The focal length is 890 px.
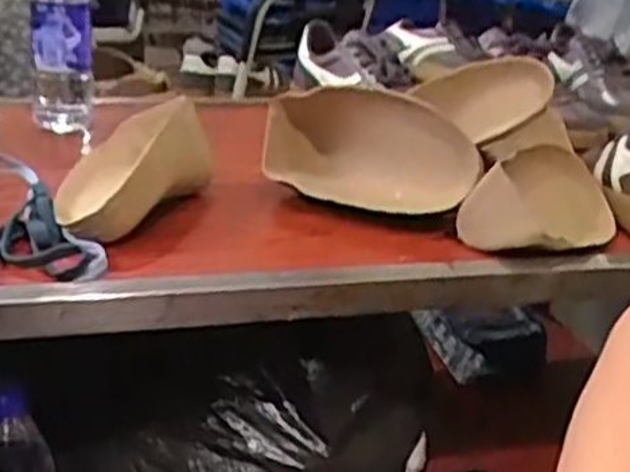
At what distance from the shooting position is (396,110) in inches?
26.27

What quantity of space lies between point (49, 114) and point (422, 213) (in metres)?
0.491

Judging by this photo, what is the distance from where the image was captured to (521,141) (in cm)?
74.8

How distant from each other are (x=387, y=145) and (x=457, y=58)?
0.404 m

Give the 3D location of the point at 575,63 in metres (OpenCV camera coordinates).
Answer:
(0.328, -0.217, 1.118)

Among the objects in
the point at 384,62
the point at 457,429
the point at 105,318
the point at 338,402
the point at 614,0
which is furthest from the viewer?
the point at 614,0

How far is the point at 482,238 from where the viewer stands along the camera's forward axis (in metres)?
0.679

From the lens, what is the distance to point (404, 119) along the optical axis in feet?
2.192

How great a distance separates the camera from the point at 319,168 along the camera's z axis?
804 mm

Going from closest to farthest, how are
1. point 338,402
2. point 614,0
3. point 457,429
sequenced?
point 338,402
point 457,429
point 614,0

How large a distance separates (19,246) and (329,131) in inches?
10.98

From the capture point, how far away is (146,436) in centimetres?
71.6

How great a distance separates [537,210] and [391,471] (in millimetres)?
259

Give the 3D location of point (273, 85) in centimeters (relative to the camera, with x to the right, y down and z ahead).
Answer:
(-9.3, -34.0, 200.9)

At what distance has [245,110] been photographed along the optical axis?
1.185 m

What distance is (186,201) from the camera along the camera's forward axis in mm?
733

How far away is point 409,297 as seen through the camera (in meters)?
0.604

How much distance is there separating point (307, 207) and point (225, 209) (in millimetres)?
68

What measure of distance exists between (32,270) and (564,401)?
81.1 cm

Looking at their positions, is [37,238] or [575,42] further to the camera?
[575,42]

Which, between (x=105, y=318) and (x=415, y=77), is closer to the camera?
(x=105, y=318)

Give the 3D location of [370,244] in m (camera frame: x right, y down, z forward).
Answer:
(0.043, 0.006, 0.683)
